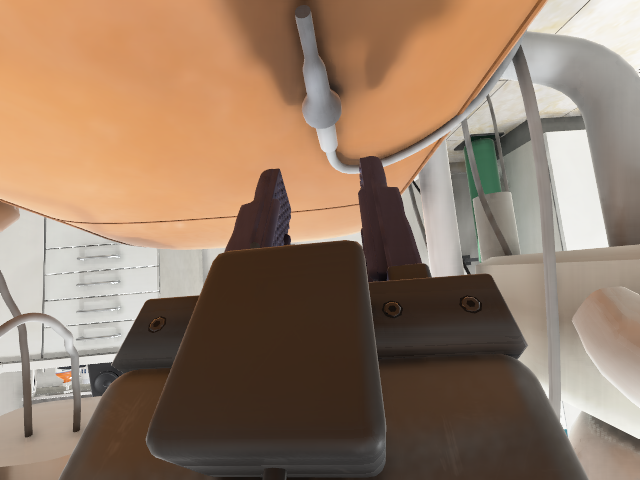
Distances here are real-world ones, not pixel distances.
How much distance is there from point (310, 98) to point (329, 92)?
1.1 cm

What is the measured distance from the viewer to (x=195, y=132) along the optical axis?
205 mm

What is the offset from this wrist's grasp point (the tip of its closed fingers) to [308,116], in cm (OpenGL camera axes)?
(-0.9, 4.6, -2.1)

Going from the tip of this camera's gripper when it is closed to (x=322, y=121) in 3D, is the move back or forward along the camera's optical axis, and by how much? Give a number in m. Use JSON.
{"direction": "forward", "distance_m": 0.020}

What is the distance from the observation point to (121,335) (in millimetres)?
1122

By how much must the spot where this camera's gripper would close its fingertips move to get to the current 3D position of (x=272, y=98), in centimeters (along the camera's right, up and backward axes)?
(-3.1, 5.9, -2.4)

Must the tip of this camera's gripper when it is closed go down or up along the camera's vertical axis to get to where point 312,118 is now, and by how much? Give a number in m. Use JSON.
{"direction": "up", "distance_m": 0.045}

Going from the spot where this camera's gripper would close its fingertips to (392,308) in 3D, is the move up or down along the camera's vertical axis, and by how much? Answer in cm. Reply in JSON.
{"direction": "down", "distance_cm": 4.6}

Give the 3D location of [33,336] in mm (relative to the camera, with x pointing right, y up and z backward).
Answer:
(-1111, -374, -1109)

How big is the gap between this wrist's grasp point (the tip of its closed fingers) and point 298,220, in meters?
0.263

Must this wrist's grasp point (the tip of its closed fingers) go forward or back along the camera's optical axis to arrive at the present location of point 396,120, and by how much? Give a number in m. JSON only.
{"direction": "forward", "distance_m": 0.064}

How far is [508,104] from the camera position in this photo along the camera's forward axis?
1154 mm

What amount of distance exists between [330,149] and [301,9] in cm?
10.1

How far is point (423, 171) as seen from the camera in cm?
41.6

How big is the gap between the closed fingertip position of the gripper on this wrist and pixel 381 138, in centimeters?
11.2

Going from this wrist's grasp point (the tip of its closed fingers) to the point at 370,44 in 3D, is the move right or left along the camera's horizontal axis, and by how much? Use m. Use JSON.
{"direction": "right", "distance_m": 0.025}

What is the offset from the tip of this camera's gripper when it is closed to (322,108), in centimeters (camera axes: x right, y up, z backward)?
(0.0, 4.8, -1.4)

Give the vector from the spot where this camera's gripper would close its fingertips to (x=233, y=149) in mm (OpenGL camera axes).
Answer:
(-71, 43, -74)

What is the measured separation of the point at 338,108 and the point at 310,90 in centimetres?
2.3

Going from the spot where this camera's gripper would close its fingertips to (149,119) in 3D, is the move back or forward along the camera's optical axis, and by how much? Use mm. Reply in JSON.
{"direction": "forward", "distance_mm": 32}
